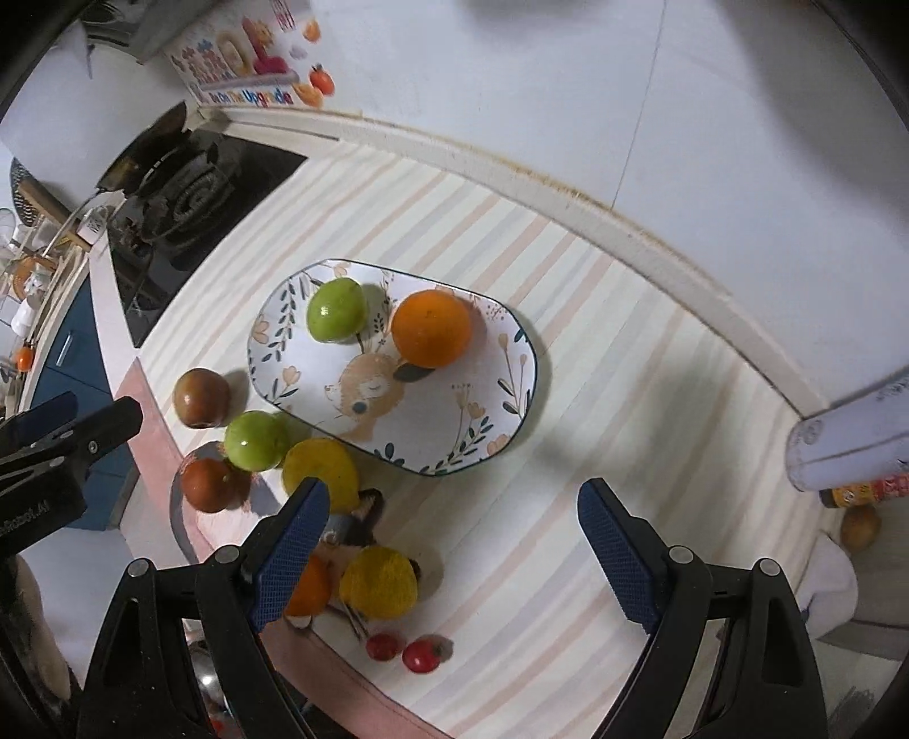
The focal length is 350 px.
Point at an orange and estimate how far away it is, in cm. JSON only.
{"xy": [430, 327], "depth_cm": 26.3}
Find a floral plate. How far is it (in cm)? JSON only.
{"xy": [427, 422], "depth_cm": 29.1}
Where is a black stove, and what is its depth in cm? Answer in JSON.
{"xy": [206, 186], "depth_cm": 44.1}
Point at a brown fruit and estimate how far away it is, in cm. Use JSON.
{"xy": [200, 393], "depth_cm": 27.7}
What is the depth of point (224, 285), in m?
0.381
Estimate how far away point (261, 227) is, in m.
0.404
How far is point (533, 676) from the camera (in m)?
0.222
